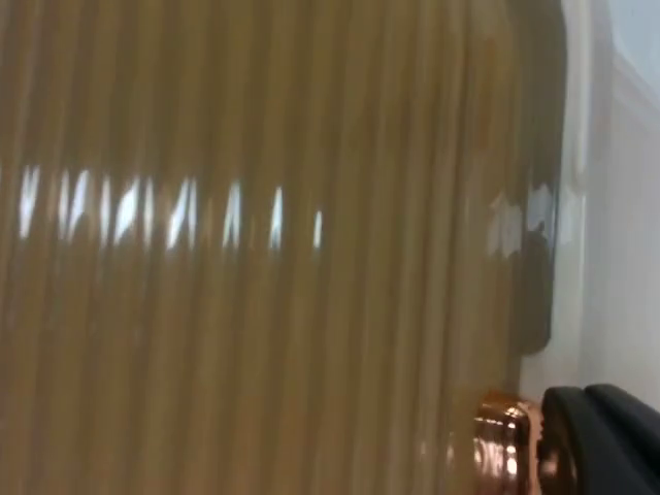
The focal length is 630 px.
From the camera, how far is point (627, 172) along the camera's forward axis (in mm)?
263

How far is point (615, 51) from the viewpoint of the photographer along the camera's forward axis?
27.0 centimetres

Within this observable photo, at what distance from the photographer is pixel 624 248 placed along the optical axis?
0.856 ft

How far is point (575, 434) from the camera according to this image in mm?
121

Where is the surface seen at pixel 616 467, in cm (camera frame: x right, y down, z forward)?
(4.9, 3.6, 11.1)

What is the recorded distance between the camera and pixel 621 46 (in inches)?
10.59

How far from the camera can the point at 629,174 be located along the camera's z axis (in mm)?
262

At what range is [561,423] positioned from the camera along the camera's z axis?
0.415 ft

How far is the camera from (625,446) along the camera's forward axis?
11.7 cm

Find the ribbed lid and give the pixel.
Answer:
(259,258)
